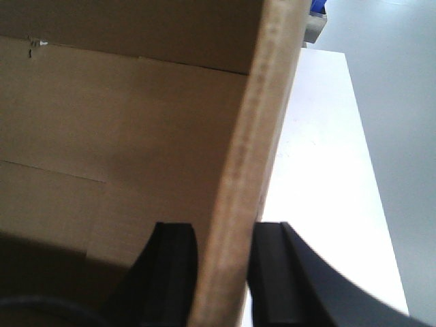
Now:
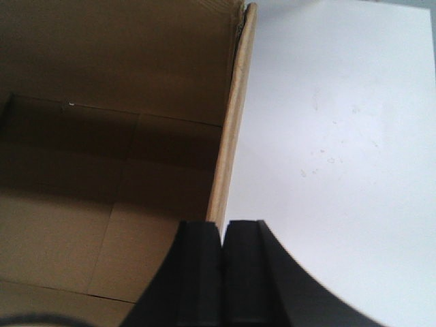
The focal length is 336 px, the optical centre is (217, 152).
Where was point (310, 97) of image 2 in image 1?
hidden
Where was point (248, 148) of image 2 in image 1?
hidden
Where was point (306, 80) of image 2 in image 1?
hidden
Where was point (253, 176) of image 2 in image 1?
hidden
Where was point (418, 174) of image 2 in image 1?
[349, 164]
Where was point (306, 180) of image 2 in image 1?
hidden
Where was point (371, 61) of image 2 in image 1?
[304, 86]
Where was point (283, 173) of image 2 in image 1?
hidden
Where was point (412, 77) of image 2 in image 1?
[336, 97]
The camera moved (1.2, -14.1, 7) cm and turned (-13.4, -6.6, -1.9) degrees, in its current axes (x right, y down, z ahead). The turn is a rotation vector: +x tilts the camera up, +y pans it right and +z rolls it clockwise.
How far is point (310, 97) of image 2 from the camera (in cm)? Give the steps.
Same point in image 1: hidden, so can't triangulate
Depth ≈ 54.8 cm
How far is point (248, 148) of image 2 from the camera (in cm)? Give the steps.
Same point in image 1: hidden, so can't triangulate
Depth ≈ 50.9 cm
